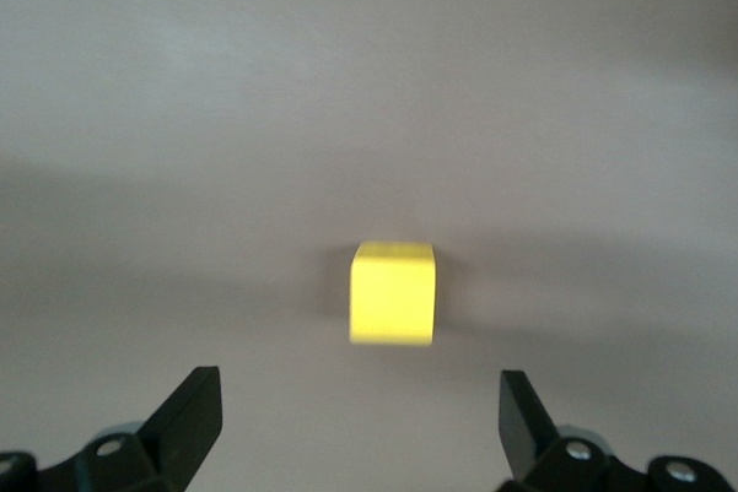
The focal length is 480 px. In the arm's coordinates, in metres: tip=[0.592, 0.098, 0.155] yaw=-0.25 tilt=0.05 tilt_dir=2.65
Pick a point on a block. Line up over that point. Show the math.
Block: pixel (393, 295)
Going straight down, the gripper lands at: (385, 290)
Gap right in the picture ≈ 0.005 m
Gap up in the picture ≈ -0.002 m
Picture right, in the arm's axes = (cos(yaw), sin(yaw)) = (cos(-0.25), sin(-0.25)) = (0.969, -0.247)
Picture up, in the arm's axes = (-sin(yaw), cos(yaw)) = (0.247, 0.969)
Move = gap right * picture right + gap up * picture up = 0.005 * (0.969, -0.247) + (-0.002) * (0.247, 0.969) = (0.004, -0.003) m
Goal = tip + move = (0.592, 0.098) + (0.004, -0.003) = (0.596, 0.095) m
Length of the move = sqrt(0.004^2 + (-0.003)^2) = 0.005 m
Lined up before moving (within 0.02 m)? 0.005 < 0.02, so yes
